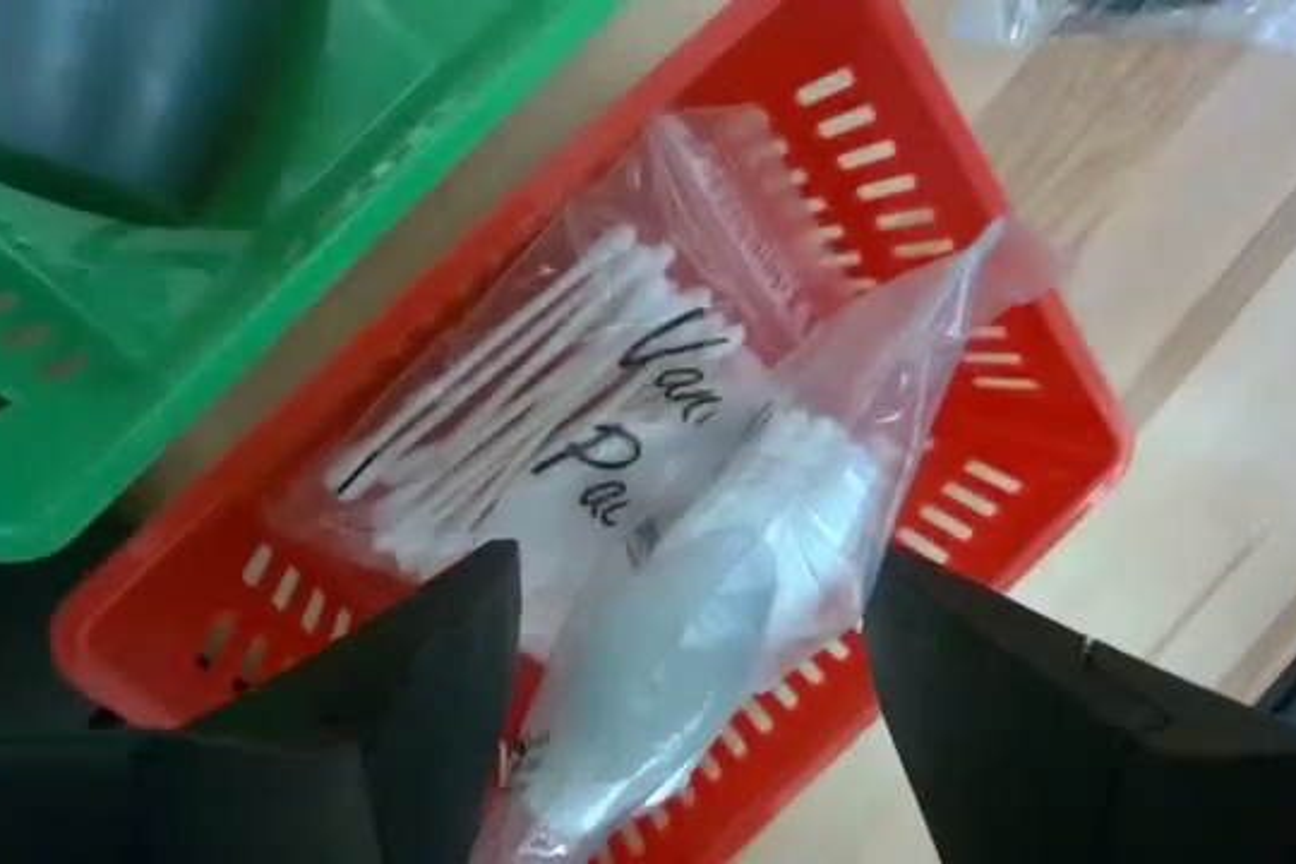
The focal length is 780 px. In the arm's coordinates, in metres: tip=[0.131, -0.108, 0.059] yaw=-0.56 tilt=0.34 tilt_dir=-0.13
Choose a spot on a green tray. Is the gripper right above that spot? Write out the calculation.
Green tray: at (63, 325)
Where the gripper would land: (703, 575)
Error right in the image ≈ -0.094 m
Error up in the image ≈ 0.034 m
Image right, in the arm's axes = (cos(yaw), sin(yaw)) = (cos(-0.56), sin(-0.56)) = (0.847, -0.531)
Image up, in the arm's axes = (-sin(yaw), cos(yaw)) = (0.531, 0.847)
Move = error right × image right + error up × image up = -0.094 × (0.847, -0.531) + 0.034 × (0.531, 0.847) = (-0.062, 0.079) m
New position = tip + move = (0.131, -0.108) + (-0.062, 0.079) = (0.069, -0.029) m
Distance to move = √((-0.062)² + 0.079²) = 0.100 m
Lined up (within 0.02 m)? 0.100 ≥ 0.02, so no
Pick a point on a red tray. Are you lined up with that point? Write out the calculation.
Red tray: at (219, 601)
Where the gripper would land: (703, 575)
Error right in the image ≈ -0.070 m
Error up in the image ≈ -0.011 m
Image right, in the arm's axes = (cos(yaw), sin(yaw)) = (cos(-0.56), sin(-0.56)) = (0.847, -0.531)
Image up, in the arm's axes = (-sin(yaw), cos(yaw)) = (0.531, 0.847)
Move = error right × image right + error up × image up = -0.070 × (0.847, -0.531) + (-0.011) × (0.531, 0.847) = (-0.065, 0.028) m
New position = tip + move = (0.131, -0.108) + (-0.065, 0.028) = (0.066, -0.080) m
Distance to move = √((-0.065)² + 0.028²) = 0.071 m
Lined up (within 0.02 m)? 0.071 ≥ 0.02, so no
